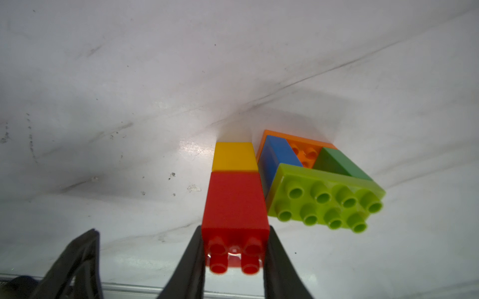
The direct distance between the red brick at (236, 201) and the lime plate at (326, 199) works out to 52 mm.
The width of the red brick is 30 mm.
